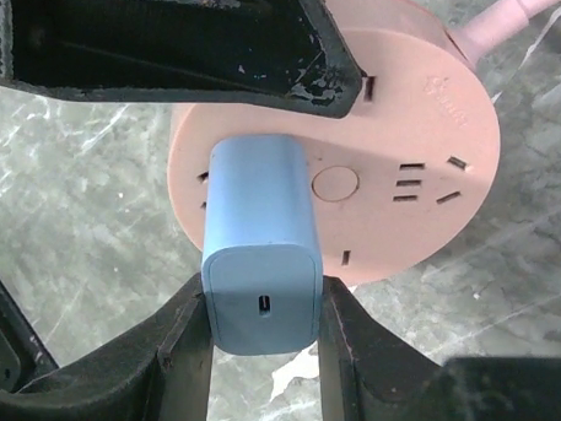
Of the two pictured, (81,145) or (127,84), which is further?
(81,145)

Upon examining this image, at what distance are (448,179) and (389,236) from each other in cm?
2.8

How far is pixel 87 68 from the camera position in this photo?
112 millimetres

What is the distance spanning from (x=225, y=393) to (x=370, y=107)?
185 millimetres

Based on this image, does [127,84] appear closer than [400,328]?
Yes

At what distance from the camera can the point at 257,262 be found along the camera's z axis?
11.8 centimetres

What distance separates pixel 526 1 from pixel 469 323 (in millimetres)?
125

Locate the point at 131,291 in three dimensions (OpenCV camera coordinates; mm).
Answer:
(-87, 47, 312)

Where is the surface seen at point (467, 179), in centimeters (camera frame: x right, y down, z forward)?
(5.8, -0.9, 16.4)

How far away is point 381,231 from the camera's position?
0.18 metres

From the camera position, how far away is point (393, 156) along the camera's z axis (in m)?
0.15

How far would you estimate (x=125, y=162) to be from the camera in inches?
12.71

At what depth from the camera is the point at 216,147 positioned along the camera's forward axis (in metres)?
0.15

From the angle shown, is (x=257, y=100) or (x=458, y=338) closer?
(x=257, y=100)

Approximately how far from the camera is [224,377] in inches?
10.77

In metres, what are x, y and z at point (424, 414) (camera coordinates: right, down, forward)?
(0.011, 0.016, 0.042)

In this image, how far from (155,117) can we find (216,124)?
17.9 cm

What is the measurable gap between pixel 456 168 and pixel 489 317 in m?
0.08

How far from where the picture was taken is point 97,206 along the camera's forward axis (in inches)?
13.08

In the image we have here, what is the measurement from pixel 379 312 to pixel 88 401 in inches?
7.31

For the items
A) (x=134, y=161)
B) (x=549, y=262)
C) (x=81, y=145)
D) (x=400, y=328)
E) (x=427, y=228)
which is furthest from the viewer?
(x=81, y=145)

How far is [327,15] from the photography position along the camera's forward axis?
0.12 meters

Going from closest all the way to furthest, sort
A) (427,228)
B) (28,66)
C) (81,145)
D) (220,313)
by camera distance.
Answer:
1. (28,66)
2. (220,313)
3. (427,228)
4. (81,145)
